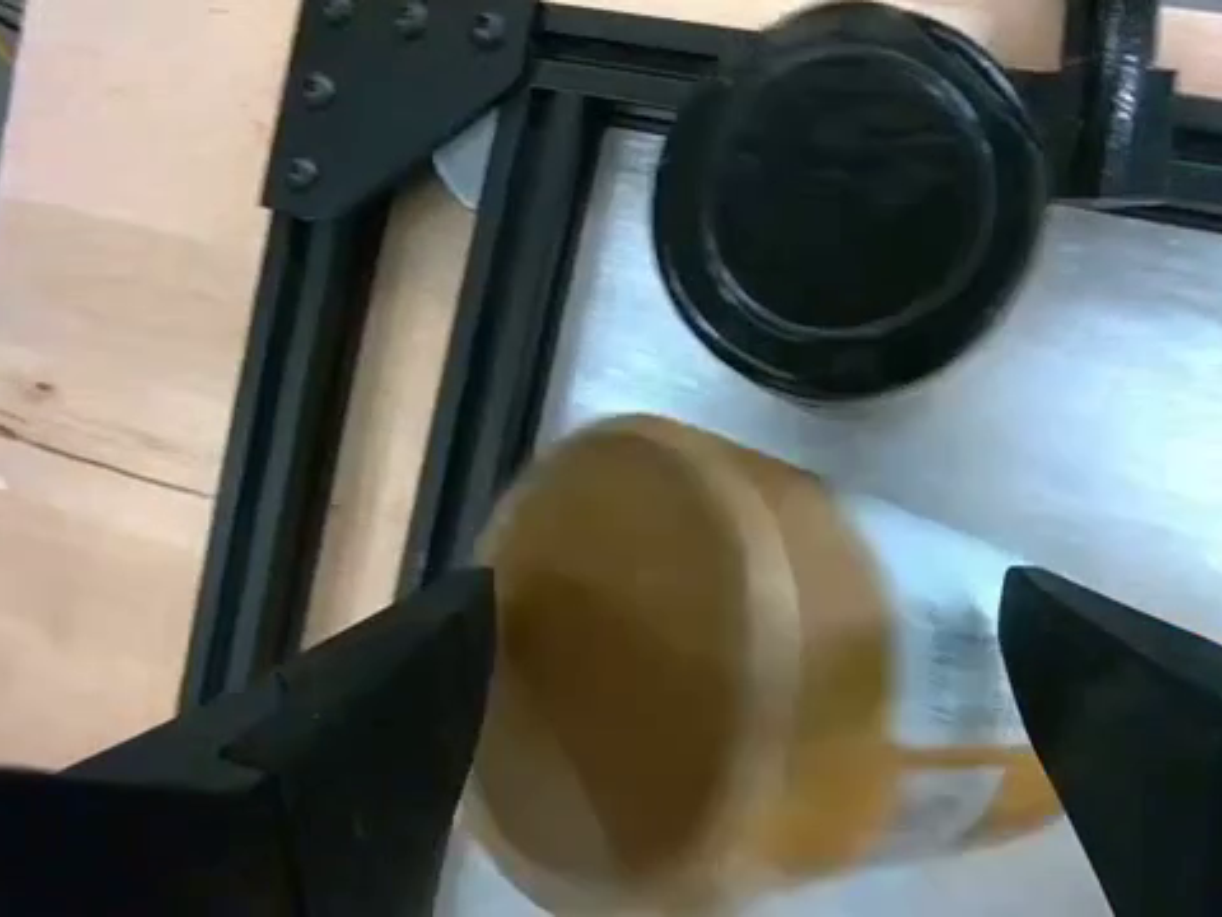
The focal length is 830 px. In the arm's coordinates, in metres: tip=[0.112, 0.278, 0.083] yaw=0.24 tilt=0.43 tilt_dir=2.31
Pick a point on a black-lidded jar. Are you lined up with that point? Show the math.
Black-lidded jar: pixel (854, 189)
Going straight down, the gripper lands at: (758, 609)
Error right in the image ≈ 0.013 m
Error up in the image ≈ 0.049 m
Image right, in the arm's axes = (cos(yaw), sin(yaw)) = (cos(0.24), sin(0.24)) = (0.971, 0.238)
Image up, in the arm's axes = (-sin(yaw), cos(yaw)) = (-0.238, 0.971)
Move = error right × image right + error up × image up = 0.013 × (0.971, 0.238) + 0.049 × (-0.238, 0.971) = (0.001, 0.051) m
Goal = tip + move = (0.112, 0.278) + (0.001, 0.051) = (0.113, 0.329) m
Length of the move = √(0.001² + 0.051²) = 0.051 m
Lined up (within 0.02 m)? 0.051 ≥ 0.02, so no
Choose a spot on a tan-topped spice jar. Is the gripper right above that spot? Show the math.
Tan-topped spice jar: pixel (678, 666)
Going straight down, the gripper lands at: (758, 609)
Error right in the image ≈ -0.007 m
Error up in the image ≈ -0.004 m
Image right, in the arm's axes = (cos(yaw), sin(yaw)) = (cos(0.24), sin(0.24)) = (0.971, 0.238)
Image up, in the arm's axes = (-sin(yaw), cos(yaw)) = (-0.238, 0.971)
Move = error right × image right + error up × image up = -0.007 × (0.971, 0.238) + (-0.004) × (-0.238, 0.971) = (-0.006, -0.006) m
Goal = tip + move = (0.112, 0.278) + (-0.006, -0.006) = (0.106, 0.272) m
Length of the move = √((-0.006)² + (-0.006)²) = 0.008 m
Lined up (within 0.02 m)? 0.008 < 0.02, so yes
